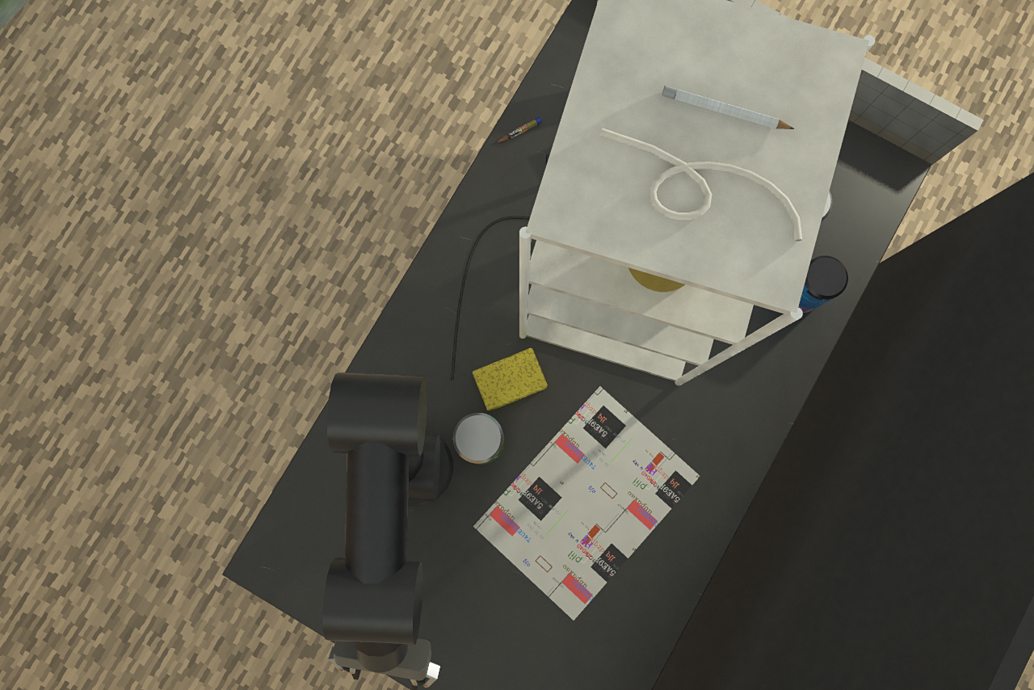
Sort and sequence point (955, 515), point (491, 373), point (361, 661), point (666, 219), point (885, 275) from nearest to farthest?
point (666, 219) → point (955, 515) → point (361, 661) → point (491, 373) → point (885, 275)

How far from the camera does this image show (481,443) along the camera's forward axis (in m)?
1.30

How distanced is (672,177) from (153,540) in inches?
77.11

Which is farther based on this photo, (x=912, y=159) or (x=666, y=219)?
(x=912, y=159)

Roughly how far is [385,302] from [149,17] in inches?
42.11

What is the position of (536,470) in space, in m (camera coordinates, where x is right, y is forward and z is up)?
(0.031, 1.406, -0.197)

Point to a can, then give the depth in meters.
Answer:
(822, 282), 1.323 meters

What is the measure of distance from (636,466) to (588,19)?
0.75 metres

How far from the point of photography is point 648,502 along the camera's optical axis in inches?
55.03

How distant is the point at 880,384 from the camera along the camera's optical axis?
151.1cm

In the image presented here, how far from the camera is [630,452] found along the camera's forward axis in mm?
1409

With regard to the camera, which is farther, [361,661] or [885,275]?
[885,275]

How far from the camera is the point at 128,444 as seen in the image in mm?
2358

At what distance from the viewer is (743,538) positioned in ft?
5.89

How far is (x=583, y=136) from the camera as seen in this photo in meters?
0.84

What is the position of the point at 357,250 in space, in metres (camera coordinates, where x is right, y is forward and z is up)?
(-0.434, 2.432, 0.256)

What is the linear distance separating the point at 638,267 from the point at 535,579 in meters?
0.71

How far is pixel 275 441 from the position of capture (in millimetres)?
2359
